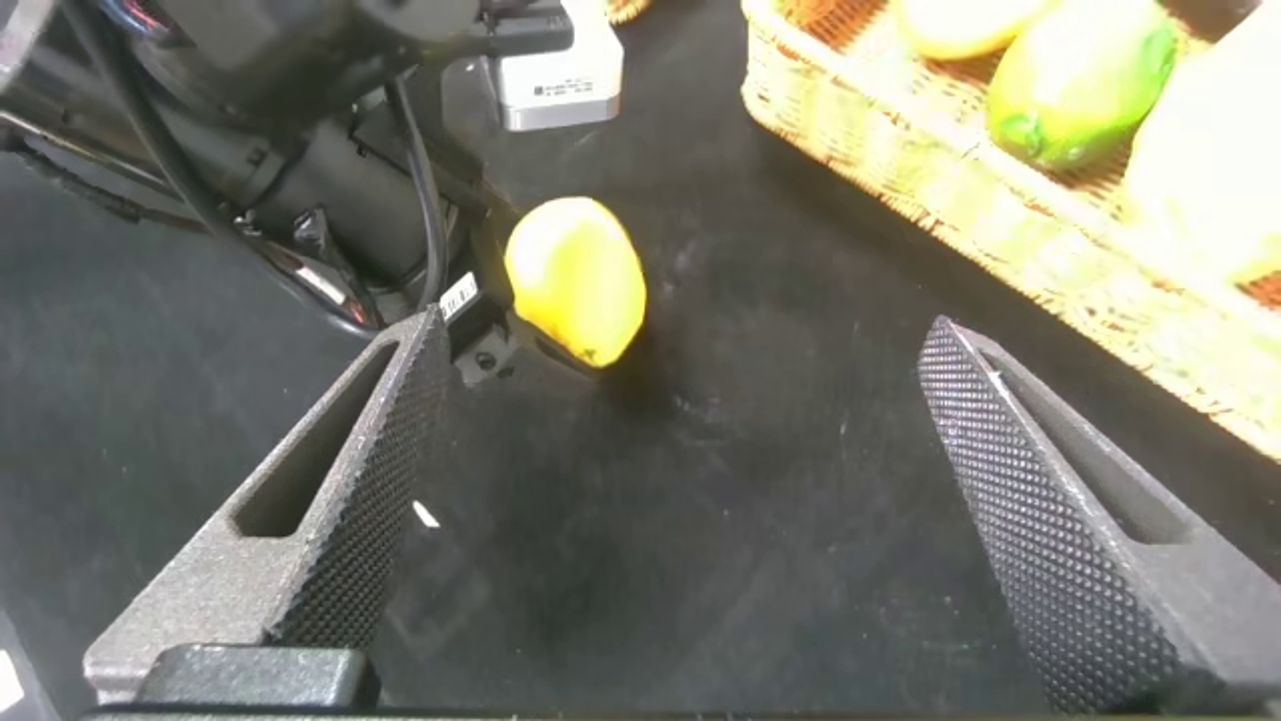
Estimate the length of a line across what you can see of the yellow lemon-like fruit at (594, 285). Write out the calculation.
Physical span ≈ 7.0 cm
Edges: (516, 229), (642, 319)
Span in pixels = sqrt((642 - 516)^2 + (319 - 229)^2) = 155 px
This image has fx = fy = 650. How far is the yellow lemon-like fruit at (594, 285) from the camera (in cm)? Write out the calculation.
Distance = focal length * physical span / span in pixels = 650 * 7.0 / 155 = 29.4 cm
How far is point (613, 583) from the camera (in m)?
0.289
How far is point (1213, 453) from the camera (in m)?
0.265
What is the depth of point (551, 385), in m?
0.323
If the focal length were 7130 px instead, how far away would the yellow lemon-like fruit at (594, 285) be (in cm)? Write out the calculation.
Distance = focal length * physical span / span in pixels = 7130 * 7.0 / 155 = 322.0 cm
